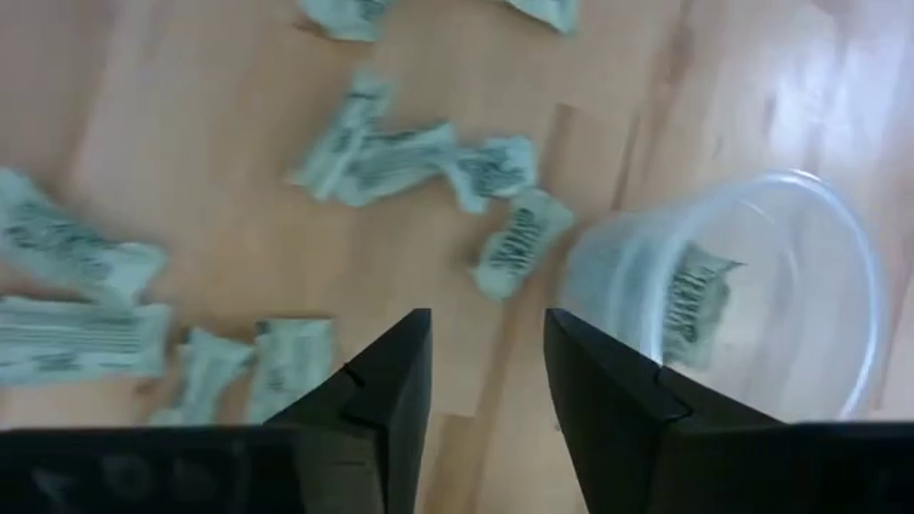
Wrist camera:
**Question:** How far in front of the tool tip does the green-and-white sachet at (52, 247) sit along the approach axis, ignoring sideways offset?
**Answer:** About 5.2 cm along the axis.

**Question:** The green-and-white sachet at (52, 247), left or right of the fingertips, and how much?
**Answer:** 14.8 cm to the left or so.

